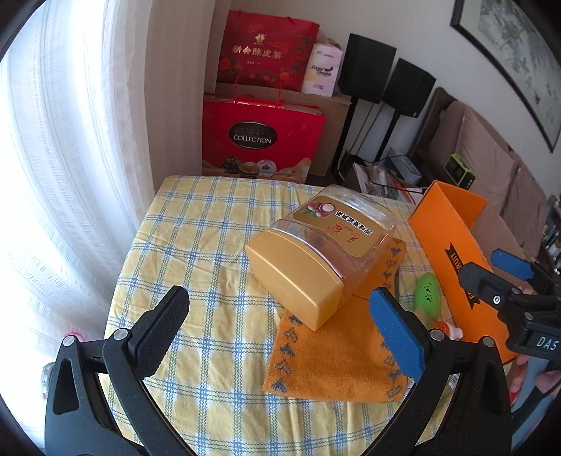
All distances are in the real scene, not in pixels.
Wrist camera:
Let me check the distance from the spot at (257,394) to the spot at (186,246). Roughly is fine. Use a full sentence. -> Going straight from the spot at (257,394) to the spot at (186,246) covers 17 cm.
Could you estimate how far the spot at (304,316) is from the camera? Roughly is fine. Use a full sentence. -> The range from the camera to the spot at (304,316) is 17 cm.
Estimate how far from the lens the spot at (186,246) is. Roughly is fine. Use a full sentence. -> In camera coordinates, the spot at (186,246) has a depth of 23 cm.
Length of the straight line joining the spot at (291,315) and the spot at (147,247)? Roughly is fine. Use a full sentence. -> Taking depth into account, the spot at (291,315) and the spot at (147,247) are 17 cm apart.
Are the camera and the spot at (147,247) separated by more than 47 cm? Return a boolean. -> False
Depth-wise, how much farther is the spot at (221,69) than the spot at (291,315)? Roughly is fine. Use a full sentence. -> Compared with the spot at (291,315), the spot at (221,69) is farther from the lens by 23 cm.
